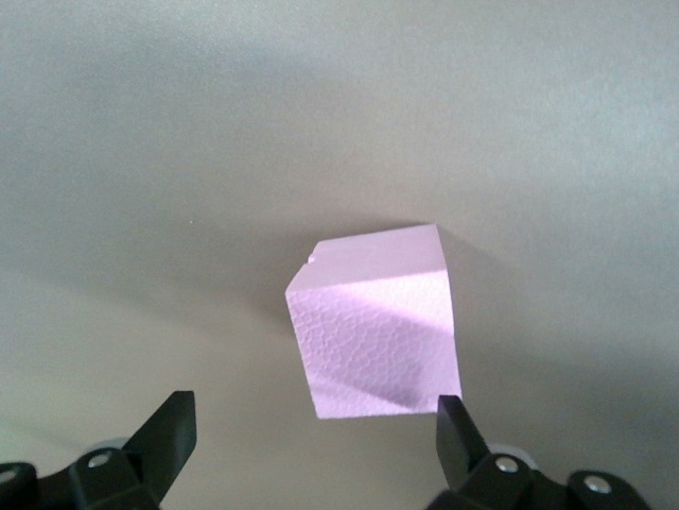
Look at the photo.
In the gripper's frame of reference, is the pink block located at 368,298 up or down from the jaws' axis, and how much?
5 cm up
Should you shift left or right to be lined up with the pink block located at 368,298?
right
